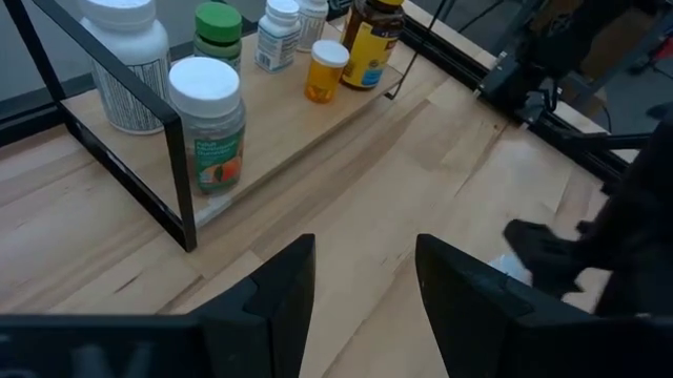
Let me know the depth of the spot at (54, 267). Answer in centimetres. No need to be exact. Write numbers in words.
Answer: Thirty centimetres
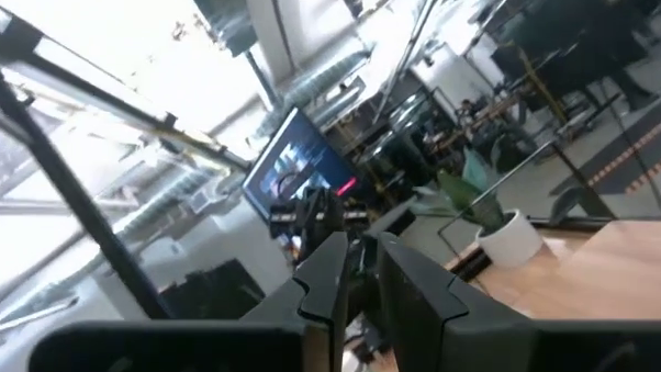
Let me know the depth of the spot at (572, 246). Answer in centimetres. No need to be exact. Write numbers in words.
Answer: Fifty-seven centimetres
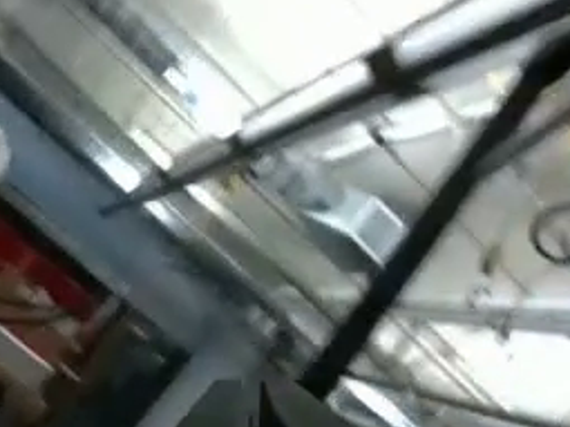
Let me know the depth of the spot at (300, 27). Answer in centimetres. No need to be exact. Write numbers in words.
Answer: Three hundred fifty-three centimetres
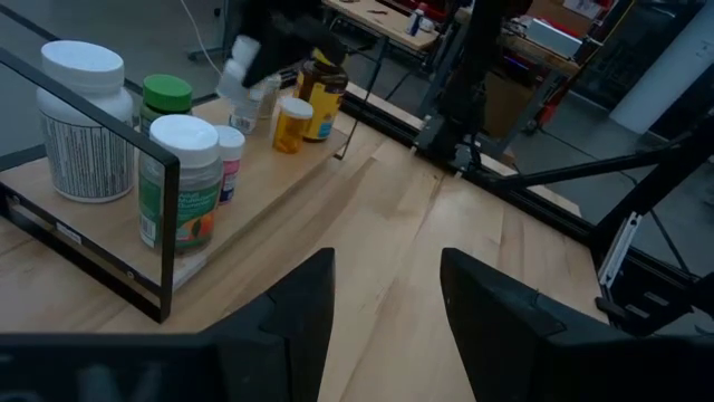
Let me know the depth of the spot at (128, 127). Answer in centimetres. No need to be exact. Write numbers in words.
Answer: Twenty-three centimetres
